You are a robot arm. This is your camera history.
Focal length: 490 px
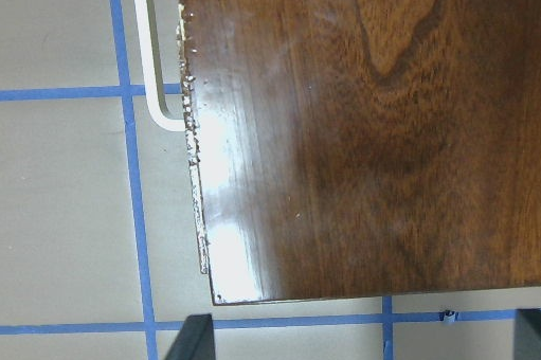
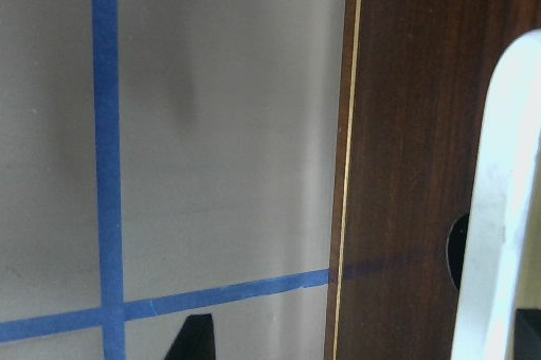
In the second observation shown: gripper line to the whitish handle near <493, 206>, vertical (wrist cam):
up by 0.047 m
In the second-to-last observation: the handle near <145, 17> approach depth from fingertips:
0.150 m
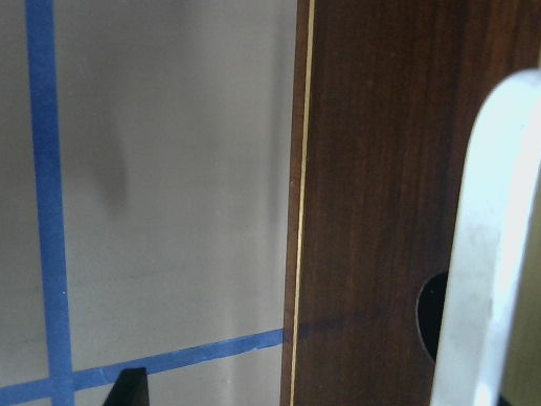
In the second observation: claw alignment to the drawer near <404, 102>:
right by 0.024 m, up by 0.070 m
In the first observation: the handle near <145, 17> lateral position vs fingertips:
left by 0.120 m
